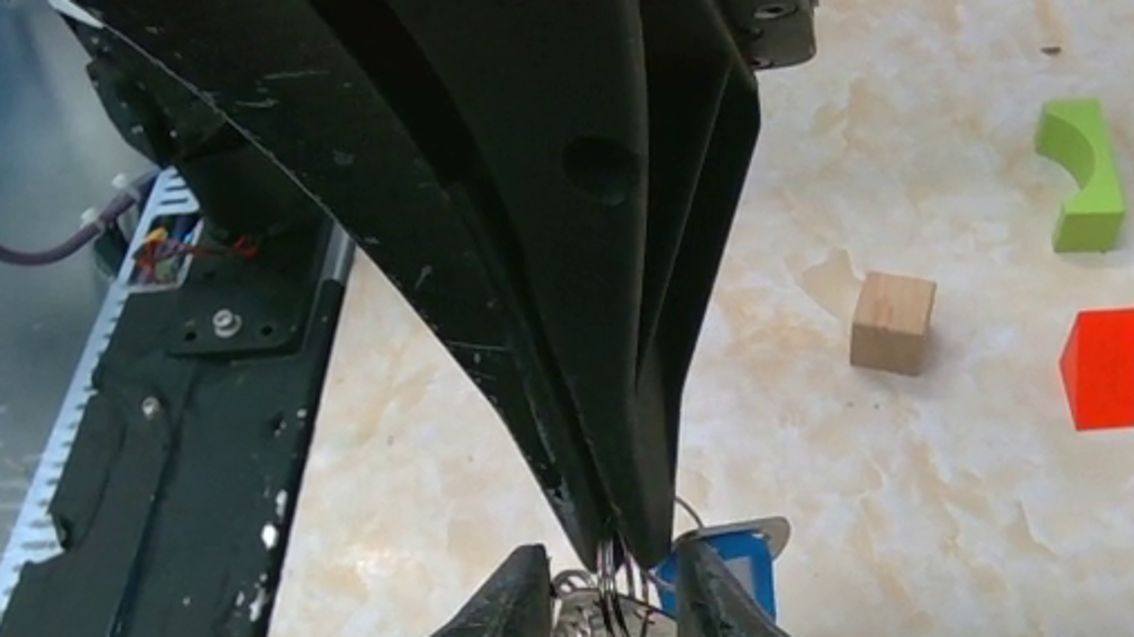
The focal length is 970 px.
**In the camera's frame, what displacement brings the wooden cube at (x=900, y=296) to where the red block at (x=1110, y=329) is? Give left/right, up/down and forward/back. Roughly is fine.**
Right 8 cm, then down 2 cm, then back 2 cm.

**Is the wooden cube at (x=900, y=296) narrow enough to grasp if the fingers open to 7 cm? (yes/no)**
Yes.

